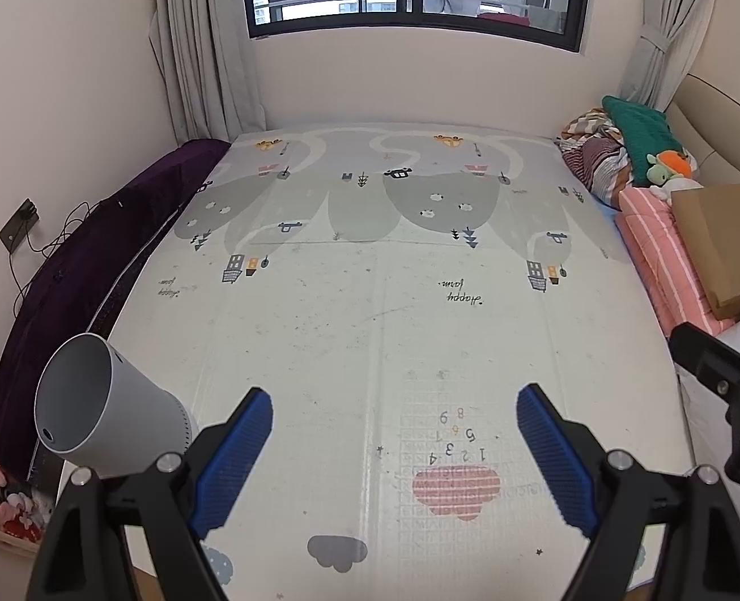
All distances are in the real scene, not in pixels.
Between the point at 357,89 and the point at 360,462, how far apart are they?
1.475 m

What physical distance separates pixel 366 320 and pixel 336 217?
1.259 ft

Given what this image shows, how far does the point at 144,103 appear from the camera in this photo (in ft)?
3.686

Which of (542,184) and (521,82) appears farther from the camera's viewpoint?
(521,82)

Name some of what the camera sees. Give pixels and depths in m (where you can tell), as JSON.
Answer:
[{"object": "pink striped quilt", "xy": [664, 248], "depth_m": 0.697}, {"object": "dark purple blanket", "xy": [97, 265], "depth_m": 0.811}, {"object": "patterned play mat", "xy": [392, 293], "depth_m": 0.818}, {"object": "grey cylindrical bin", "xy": [103, 406]}, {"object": "cardboard box", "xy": [732, 242]}]

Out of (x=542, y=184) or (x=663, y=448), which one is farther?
(x=542, y=184)

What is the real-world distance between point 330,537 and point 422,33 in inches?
66.45

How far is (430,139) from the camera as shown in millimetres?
1337

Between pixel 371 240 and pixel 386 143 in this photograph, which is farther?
pixel 386 143

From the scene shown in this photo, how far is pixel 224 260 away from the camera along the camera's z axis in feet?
3.023

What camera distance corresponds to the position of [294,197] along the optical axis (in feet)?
3.589

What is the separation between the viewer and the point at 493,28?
1105 mm

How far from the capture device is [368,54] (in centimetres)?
123.8

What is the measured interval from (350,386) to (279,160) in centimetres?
100.0

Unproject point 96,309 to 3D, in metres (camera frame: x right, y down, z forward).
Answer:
(-0.820, 0.029, 0.796)

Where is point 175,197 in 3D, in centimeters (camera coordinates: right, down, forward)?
(-73.7, -38.1, 111.7)

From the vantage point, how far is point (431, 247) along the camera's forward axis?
0.909 metres

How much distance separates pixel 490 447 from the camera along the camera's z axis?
58.8 cm
